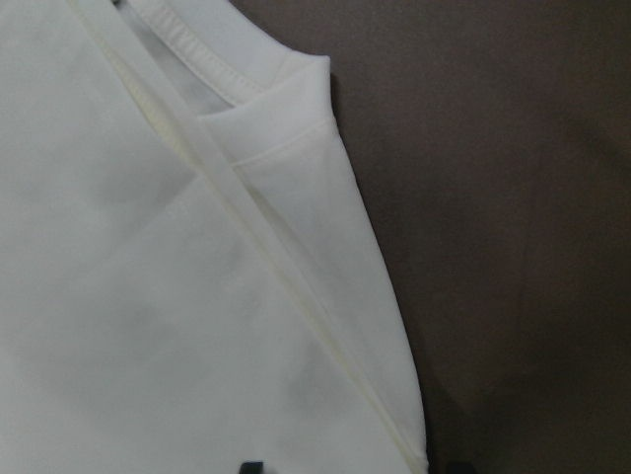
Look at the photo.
- camera depth of the spot at [362, 310]: 15.5cm
- the spot at [195, 176] to the spot at [362, 310] dist: 7.9cm
- the spot at [287, 87] range from camera: 16.3cm
- d(the spot at [348, 56], the spot at [287, 87]): 2.4cm
- the spot at [15, 423] compared to the spot at [578, 449], nearer: The spot at [578, 449]
- 3D distance between the spot at [261, 178] and the spot at [578, 449]: 13.5cm
- the spot at [261, 178] depth: 16.5cm
- estimated depth of the spot at [195, 176]: 17.1cm
